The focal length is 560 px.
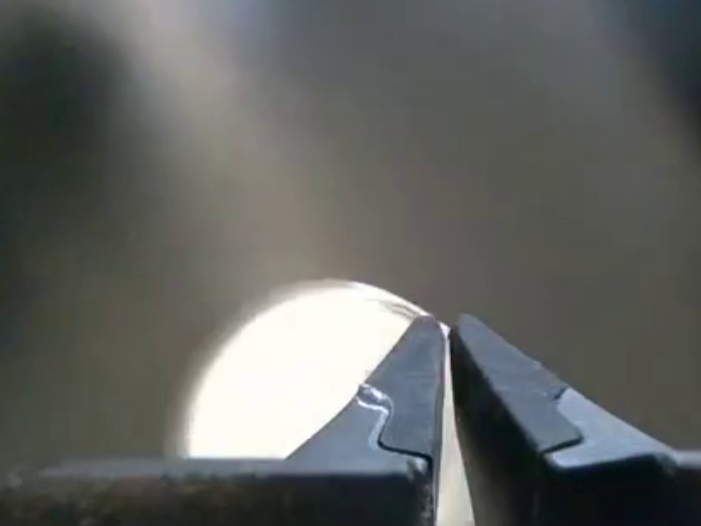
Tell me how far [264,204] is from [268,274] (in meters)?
0.03

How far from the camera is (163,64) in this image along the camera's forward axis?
0.21 meters

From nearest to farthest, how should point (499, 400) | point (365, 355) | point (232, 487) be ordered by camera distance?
point (232, 487), point (499, 400), point (365, 355)

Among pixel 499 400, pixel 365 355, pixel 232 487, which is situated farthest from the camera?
pixel 365 355

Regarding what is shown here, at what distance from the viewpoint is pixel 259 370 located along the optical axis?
18.2 centimetres

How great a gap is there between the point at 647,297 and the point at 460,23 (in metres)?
0.12

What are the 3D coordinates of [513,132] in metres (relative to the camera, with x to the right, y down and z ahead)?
(0.059, -0.047, 0.195)

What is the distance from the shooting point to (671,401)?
0.17 metres

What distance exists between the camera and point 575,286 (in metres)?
0.18

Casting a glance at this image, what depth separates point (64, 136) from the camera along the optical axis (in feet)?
0.68

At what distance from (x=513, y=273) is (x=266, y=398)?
0.09 metres

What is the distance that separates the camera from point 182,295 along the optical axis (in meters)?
0.19

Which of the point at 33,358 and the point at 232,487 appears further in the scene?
the point at 33,358

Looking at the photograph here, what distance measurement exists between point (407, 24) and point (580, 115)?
0.07 m

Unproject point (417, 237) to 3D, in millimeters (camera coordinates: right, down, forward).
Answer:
(23, -9, 189)

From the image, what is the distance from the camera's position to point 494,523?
0.08 meters

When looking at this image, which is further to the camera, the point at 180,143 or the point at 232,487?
the point at 180,143

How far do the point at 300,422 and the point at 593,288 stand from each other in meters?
0.11

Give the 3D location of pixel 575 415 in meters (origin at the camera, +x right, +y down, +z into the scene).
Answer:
(0.027, 0.018, 0.064)

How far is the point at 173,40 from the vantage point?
214 mm

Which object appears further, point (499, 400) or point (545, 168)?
point (545, 168)

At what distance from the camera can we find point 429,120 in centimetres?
19.9

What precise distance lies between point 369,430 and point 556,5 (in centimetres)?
20.0
